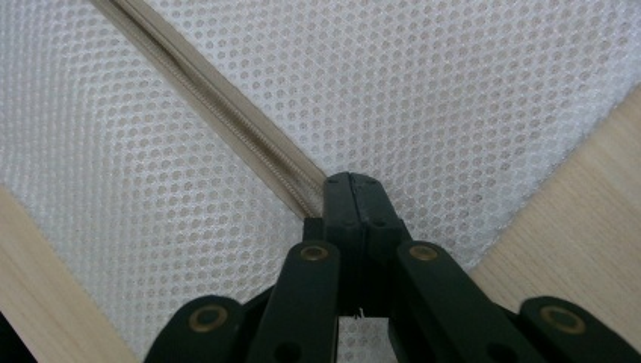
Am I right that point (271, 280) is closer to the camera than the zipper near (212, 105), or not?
Yes.
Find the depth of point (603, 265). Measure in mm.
About 105 millimetres.
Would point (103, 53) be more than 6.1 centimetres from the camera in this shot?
Yes.
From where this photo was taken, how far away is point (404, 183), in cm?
About 9.6 centimetres.
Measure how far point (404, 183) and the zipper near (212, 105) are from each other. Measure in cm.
About 7.4 centimetres.
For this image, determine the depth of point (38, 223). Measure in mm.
About 124 millimetres.
